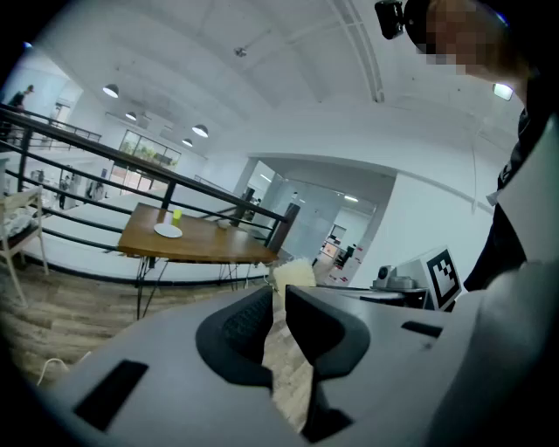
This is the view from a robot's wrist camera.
Input: How much distance separates the camera from the plate at pixel 168,231?
Output: 2.0 feet
Input: How far from the point at 387,295 is the plate at pixel 168,231?
Output: 2.9 feet
Input: I need the actual distance from the point at 317,134 to the point at 263,175, not the on-screen one.
Output: 9.1 feet
Input: What is the distance between the point at 241,164 and the point at 213,285, measured point to point?
Output: 11.2 feet
Input: The point at 366,230 vs the point at 387,295, which is nearer the lens?
Output: The point at 387,295
